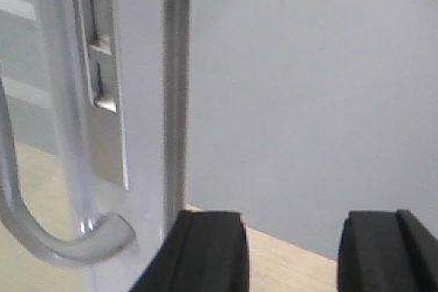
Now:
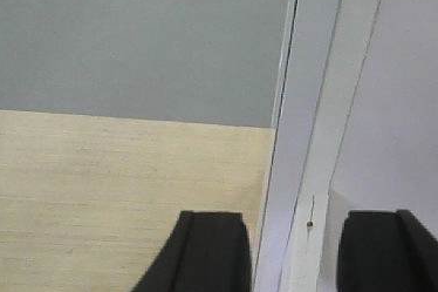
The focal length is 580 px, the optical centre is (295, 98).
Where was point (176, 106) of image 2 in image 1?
hidden
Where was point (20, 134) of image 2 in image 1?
hidden
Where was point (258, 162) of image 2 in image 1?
out of view
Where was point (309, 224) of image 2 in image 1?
out of view
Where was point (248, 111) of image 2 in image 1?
out of view
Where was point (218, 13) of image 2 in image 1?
[420, 155]
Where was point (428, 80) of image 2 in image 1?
out of view
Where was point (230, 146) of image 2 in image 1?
out of view
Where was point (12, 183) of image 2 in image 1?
out of view
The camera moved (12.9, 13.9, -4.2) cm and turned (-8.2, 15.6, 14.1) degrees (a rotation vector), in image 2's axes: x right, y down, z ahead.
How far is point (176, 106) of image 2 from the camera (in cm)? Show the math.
Match in image 1: hidden, so can't triangulate
Estimated depth: about 145.4 cm
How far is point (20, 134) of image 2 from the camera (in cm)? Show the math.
Match in image 1: hidden, so can't triangulate
Estimated depth: about 131.1 cm
